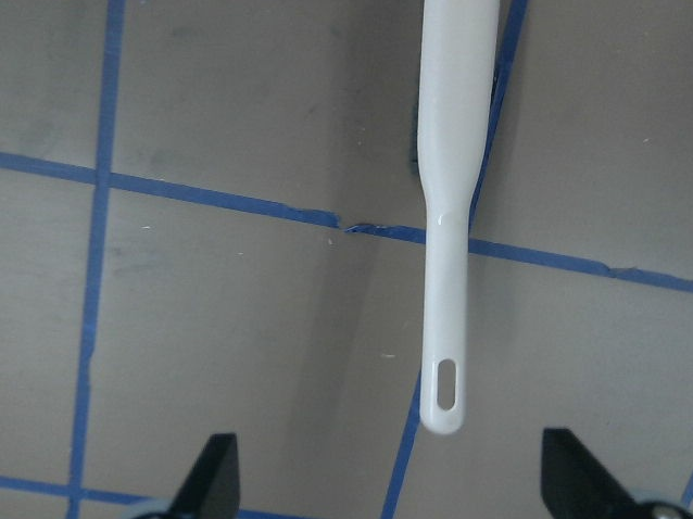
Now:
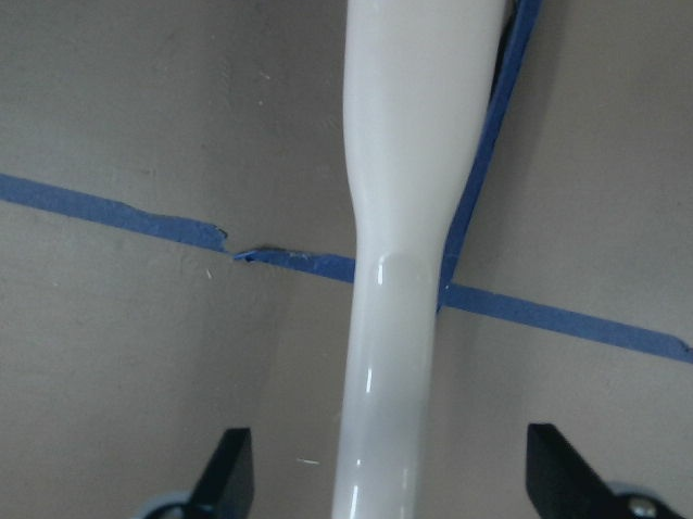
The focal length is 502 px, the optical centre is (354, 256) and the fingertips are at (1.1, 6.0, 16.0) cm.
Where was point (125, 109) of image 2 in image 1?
[286, 151]
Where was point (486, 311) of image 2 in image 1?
[489, 253]
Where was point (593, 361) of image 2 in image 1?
[554, 280]
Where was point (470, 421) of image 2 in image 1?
[484, 323]
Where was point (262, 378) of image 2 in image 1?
[360, 303]
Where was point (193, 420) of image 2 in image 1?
[319, 333]
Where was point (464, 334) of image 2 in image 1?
[477, 269]
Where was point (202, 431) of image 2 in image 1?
[324, 340]
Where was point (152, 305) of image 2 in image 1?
[297, 262]
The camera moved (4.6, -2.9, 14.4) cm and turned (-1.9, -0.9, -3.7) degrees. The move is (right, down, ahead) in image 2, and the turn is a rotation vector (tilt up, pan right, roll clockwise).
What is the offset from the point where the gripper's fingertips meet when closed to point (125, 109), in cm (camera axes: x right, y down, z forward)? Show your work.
Match in image 1: (286, 151)
Lens distortion: small
Without the rotation = (286, 151) rotated by (1.9, 0.9, 3.7) degrees = (301, 130)
Shift in x = 301 − 125 = 176 px
Pixels from centre = 301 − 354 = -53 px
Depth = (focal length × move right − pixels from centre × move ahead) ÷ shift = (502 × 4.6 − (-53) × 14.4) ÷ 176 = (2309.2 − (-763.2)) ÷ 176 = 3072.4 ÷ 176 = 17.5 cm
Right of the camera = (x − centre x) × depth ÷ focal length = (125 − 354) × 17.5 ÷ 502 = -8.0 cm
Down from the camera = (y − centre y) × depth ÷ focal length = (109 − 256) × 17.5 ÷ 502 = -5.1 cm
Offset = (right, down, depth) − fingertips = (-8.0, -5.1, 17.5) − (1.1, 6.0, 16.0) = (-9.1, -11.1, 1.5) cm
Between the fingers? no
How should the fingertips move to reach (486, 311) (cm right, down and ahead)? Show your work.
Match in image 1: (489, 253)
Lens distortion: small
Without the rotation = (489, 253) rotated by (1.9, 0.9, 3.7) degrees = (498, 245)
Shift in y = 245 − 311 = -66 px
Pixels from centre = 245 − 256 = -11 px
Depth = (focal length × move down − pixels from centre × move ahead) ÷ shift = (502 × (-2.9) − (-11) × 14.4) ÷ (-66) = (-1455.8 − (-158.4)) ÷ (-66) = -1297.4 ÷ (-66) = 19.7 cm
Right of the camera = (x − centre x) × depth ÷ focal length = (486 − 354) × 19.7 ÷ 502 = 5.2 cm
Down from the camera = (y − centre y) × depth ÷ focal length = (311 − 256) × 19.7 ÷ 502 = 2.2 cm
Offset = (right, down, depth) − fingertips = (5.2, 2.2, 19.7) − (1.1, 6.0, 16.0) = (4.1, -3.8, 3.7) cm
Between the fingers? no
